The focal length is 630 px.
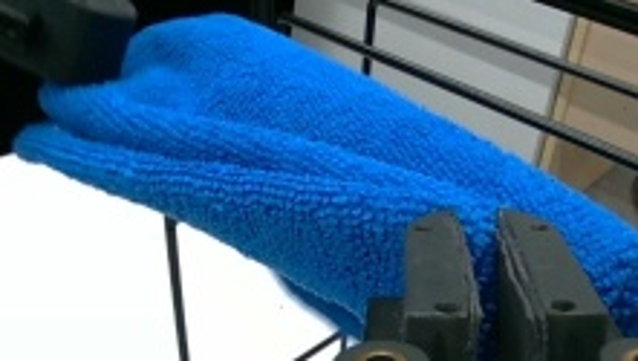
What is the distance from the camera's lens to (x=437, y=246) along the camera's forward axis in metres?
0.09

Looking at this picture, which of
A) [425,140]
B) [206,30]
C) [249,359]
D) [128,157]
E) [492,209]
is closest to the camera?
[492,209]

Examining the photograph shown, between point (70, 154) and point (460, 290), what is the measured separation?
0.12 metres

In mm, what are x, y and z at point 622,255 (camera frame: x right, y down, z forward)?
(47, 12, 92)

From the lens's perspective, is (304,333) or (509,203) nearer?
(509,203)

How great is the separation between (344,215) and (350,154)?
2.1 cm

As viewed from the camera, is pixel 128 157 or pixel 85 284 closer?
pixel 128 157

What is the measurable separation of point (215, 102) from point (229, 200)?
44mm

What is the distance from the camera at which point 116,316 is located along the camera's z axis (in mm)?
476

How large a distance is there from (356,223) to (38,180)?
1.874 ft

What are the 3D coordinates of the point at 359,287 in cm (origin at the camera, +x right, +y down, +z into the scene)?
(0.8, 2.0, 11.8)

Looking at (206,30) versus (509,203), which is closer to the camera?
(509,203)

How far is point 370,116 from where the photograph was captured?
0.14m

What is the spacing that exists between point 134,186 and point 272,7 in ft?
5.11

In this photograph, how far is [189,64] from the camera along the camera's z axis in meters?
0.18

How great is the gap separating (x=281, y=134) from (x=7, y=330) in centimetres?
39.5

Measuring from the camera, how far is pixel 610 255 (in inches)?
3.64

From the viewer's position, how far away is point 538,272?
0.261 ft

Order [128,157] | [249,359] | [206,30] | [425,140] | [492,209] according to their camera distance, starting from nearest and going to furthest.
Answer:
[492,209]
[425,140]
[128,157]
[206,30]
[249,359]

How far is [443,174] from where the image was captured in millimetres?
122

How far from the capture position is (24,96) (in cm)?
166.5

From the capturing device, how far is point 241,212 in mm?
133

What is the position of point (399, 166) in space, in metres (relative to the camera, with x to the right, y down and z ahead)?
(0.017, -0.003, 0.131)
